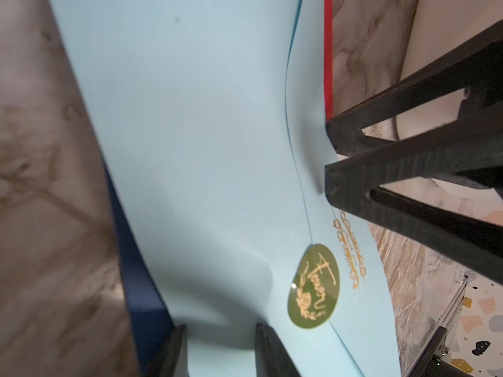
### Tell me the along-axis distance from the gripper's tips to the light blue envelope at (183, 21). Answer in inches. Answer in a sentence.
The forward offset of the light blue envelope at (183, 21) from the gripper's fingertips along the gripper's axis is 0.8 in.

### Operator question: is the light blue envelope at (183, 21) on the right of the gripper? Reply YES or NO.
NO.

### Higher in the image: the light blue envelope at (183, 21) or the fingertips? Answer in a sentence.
The light blue envelope at (183, 21) is higher in the image.

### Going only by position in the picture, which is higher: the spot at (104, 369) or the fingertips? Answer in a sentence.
In the picture, the fingertips appear higher than the spot at (104, 369).

